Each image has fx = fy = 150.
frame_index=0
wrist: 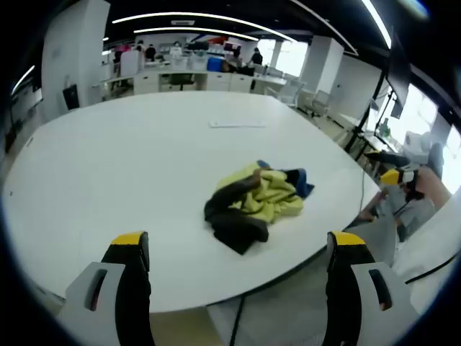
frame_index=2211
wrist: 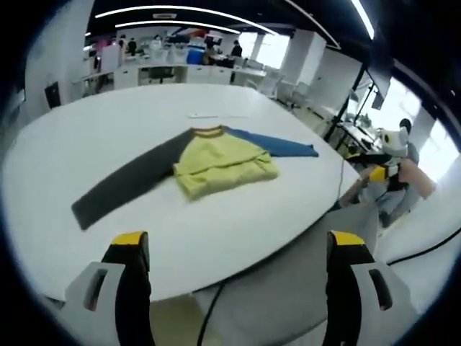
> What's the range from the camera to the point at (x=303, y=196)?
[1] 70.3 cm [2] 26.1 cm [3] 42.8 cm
[3]
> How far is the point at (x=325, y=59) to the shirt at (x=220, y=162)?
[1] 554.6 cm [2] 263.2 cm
[1]
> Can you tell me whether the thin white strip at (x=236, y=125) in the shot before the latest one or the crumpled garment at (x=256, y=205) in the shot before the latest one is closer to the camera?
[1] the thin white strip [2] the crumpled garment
[2]
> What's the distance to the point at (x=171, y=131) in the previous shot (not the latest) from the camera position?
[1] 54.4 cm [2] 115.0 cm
[1]
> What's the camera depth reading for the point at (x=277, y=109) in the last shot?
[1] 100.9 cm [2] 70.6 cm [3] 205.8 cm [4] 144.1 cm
[1]
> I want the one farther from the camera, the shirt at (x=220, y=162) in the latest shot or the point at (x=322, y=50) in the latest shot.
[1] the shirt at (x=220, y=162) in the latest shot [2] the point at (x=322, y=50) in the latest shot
[2]
